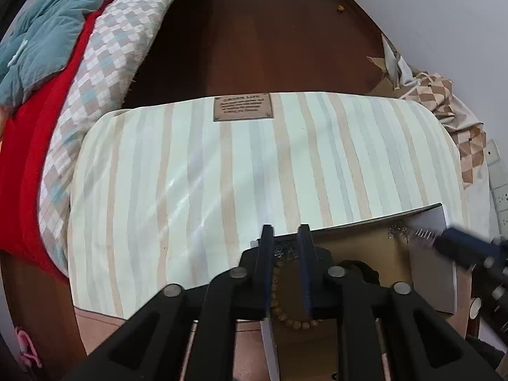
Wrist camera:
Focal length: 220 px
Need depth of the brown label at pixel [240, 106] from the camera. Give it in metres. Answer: 0.261 metres
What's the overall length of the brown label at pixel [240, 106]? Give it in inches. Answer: 2.9 inches
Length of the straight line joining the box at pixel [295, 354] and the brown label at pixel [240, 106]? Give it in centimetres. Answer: 30.1 centimetres
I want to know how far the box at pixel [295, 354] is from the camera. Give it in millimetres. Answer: 169 millimetres
